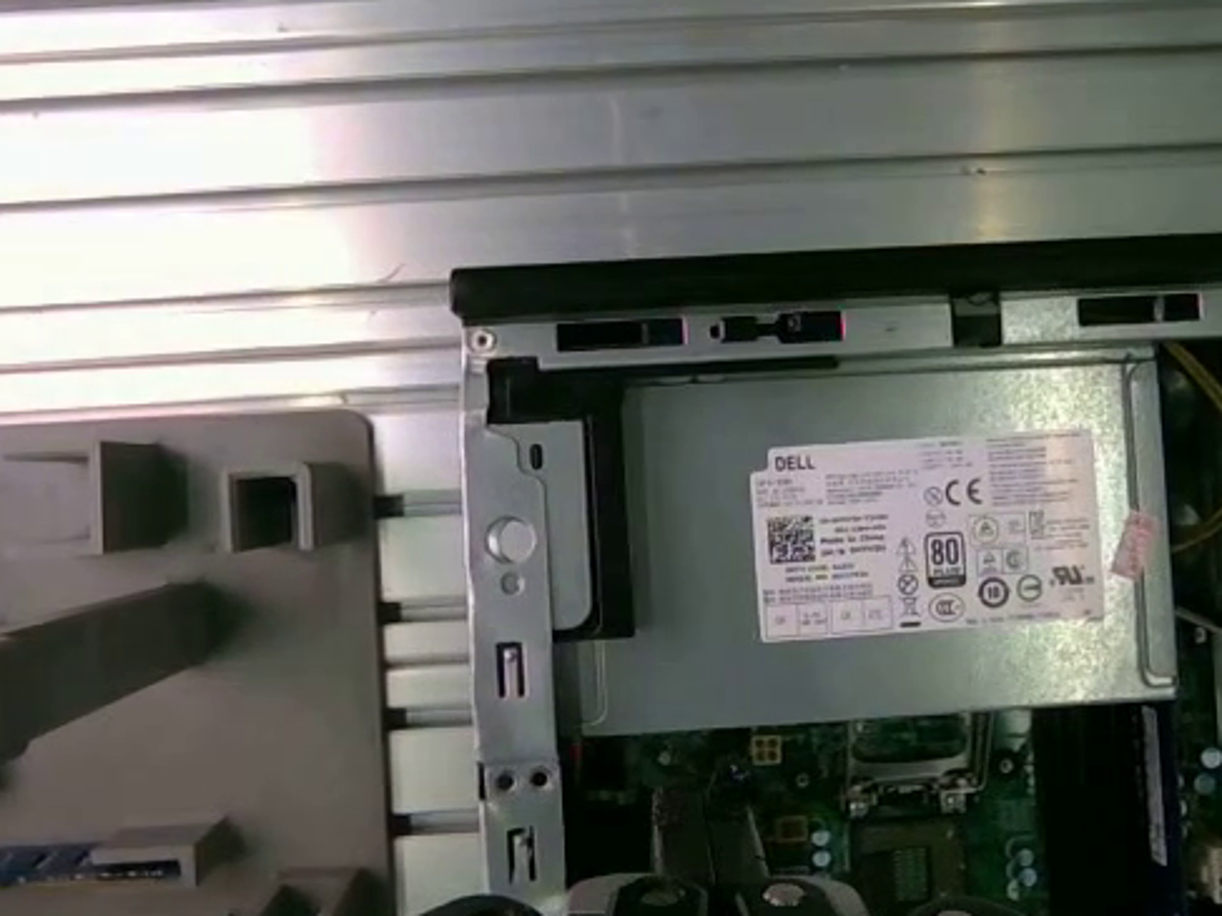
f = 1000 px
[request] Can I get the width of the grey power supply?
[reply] 7.6 centimeters
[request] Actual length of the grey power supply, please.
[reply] 10.9 centimeters
